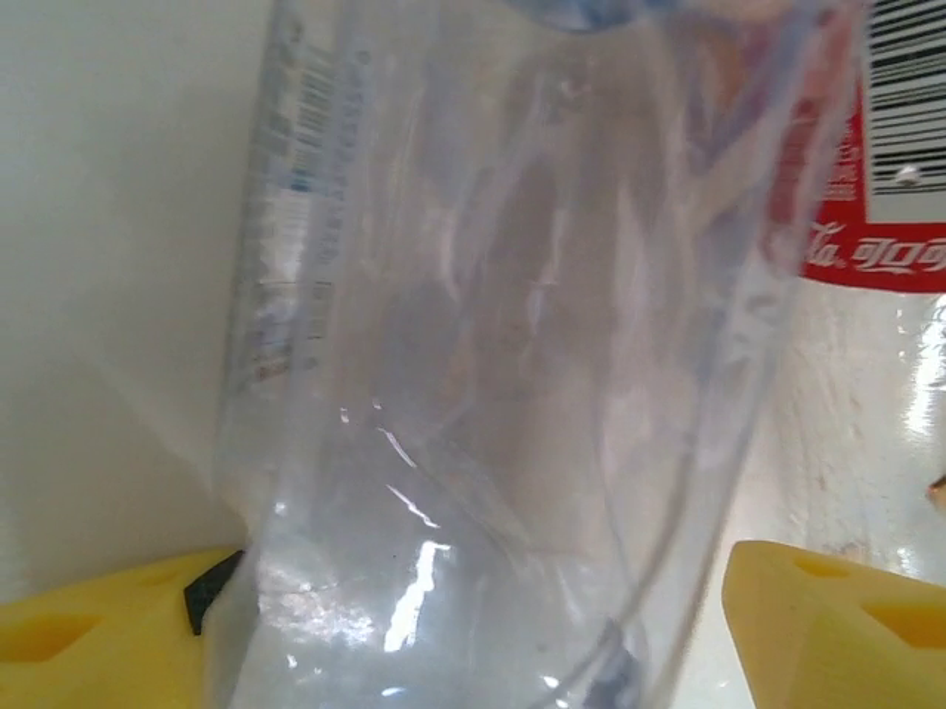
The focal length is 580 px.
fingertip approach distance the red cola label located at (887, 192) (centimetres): 5
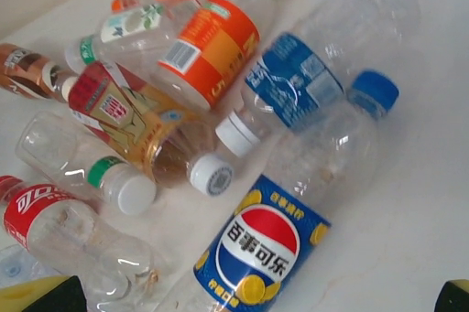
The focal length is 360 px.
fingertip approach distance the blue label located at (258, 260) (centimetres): 10
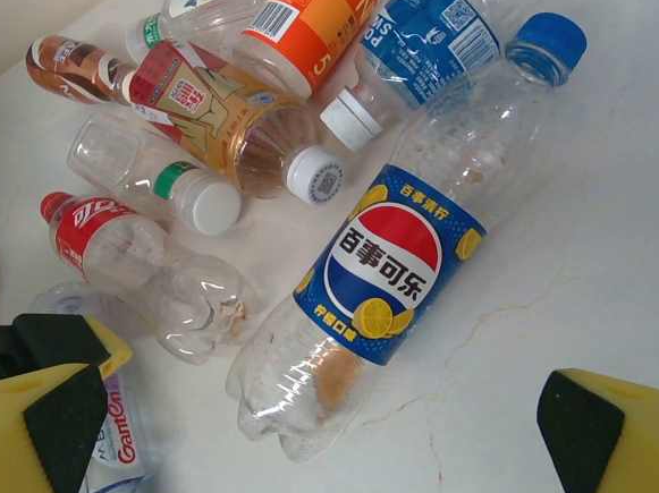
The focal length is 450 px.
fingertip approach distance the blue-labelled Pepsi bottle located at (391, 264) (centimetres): 9
